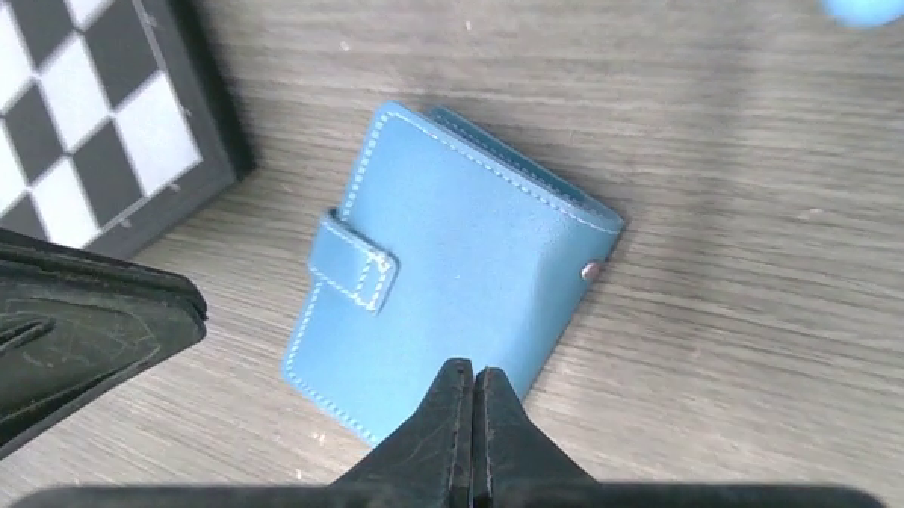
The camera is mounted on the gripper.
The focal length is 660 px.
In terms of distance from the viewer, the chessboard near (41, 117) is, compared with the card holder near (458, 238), farther.
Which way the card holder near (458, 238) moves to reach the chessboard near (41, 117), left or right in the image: left.
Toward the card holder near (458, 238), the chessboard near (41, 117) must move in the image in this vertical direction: down.
